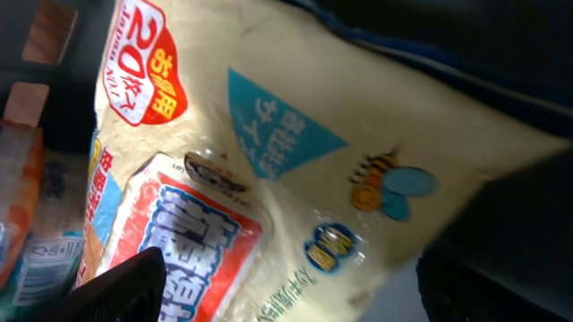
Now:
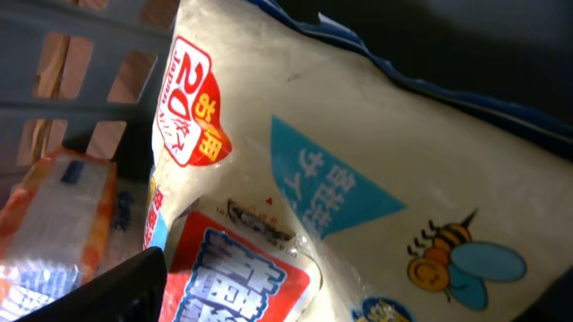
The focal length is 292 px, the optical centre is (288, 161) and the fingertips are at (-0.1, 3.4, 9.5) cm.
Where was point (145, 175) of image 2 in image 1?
[80, 143]
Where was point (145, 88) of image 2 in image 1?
[67, 47]
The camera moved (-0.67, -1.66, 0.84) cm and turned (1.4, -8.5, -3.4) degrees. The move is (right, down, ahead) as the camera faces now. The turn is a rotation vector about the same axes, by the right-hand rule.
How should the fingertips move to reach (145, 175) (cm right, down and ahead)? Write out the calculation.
Match in image 1: (80, 143)
Lens distortion: small
Without the rotation = (80, 143) rotated by (-1.4, 8.5, 3.4) degrees = (141, 141)
Shift in y = 141 - 175 = -34 px
Pixels from centre = 141 - 161 = -20 px
Depth = (focal length * move down - pixels from centre * move ahead) / shift = (292 * (-1.66) - (-20) * 0.84) / (-34) = (-484.72 - (-16.8)) / (-34) = -467.92 / (-34) = 13.8 cm
Right of the camera = (x - centre x) * depth / focal length = (145 - 288) * 13.8 / 292 = -6.8 cm
Down from the camera = (y - centre y) * depth / focal length = (175 - 161) * 13.8 / 292 = 0.7 cm
Offset = (right, down, depth) - fingertips = (-6.8, 0.7, 13.8) - (-0.1, 3.4, 9.5) = (-6.7, -2.7, 4.3) cm
Between the fingers? no
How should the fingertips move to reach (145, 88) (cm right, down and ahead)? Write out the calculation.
Match in image 1: (67, 47)
Lens distortion: small
Without the rotation = (67, 47) rotated by (-1.4, 8.5, 3.4) degrees = (136, 55)
Shift in y = 55 - 88 = -33 px
Pixels from centre = 55 - 161 = -106 px
Depth = (focal length * move down - pixels from centre * move ahead) / shift = (292 * (-1.66) - (-106) * 0.84) / (-33) = (-484.72 - (-89.04)) / (-33) = -395.68 / (-33) = 12.0 cm
Right of the camera = (x - centre x) * depth / focal length = (145 - 288) * 12.0 / 292 = -5.9 cm
Down from the camera = (y - centre y) * depth / focal length = (88 - 161) * 12.0 / 292 = -3.0 cm
Offset = (right, down, depth) - fingertips = (-5.9, -3.0, 12.0) - (-0.1, 3.4, 9.5) = (-5.8, -6.4, 2.5) cm
Between the fingers? no
